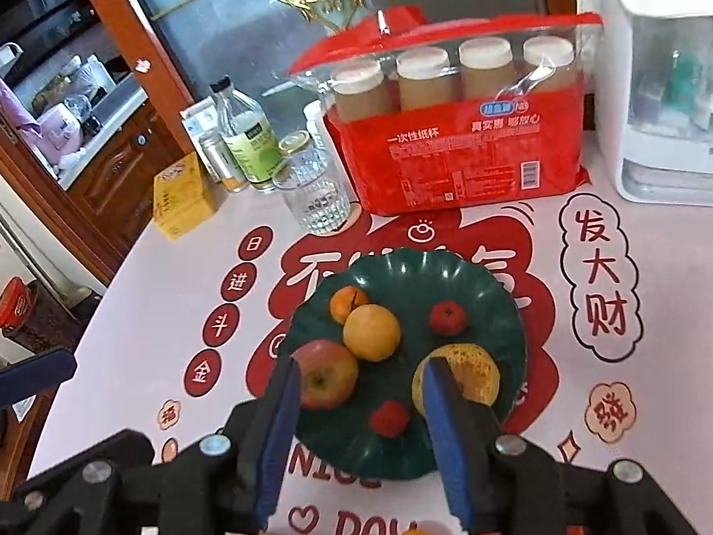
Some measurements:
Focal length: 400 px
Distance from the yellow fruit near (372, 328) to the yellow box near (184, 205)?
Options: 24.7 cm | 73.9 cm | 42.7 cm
42.7 cm
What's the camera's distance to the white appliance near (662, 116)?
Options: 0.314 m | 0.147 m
0.314 m
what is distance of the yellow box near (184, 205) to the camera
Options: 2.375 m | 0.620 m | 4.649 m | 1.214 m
0.620 m
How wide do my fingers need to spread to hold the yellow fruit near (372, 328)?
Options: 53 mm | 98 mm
53 mm
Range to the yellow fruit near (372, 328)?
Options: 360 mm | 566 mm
360 mm
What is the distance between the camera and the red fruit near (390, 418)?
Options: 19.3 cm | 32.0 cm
32.0 cm
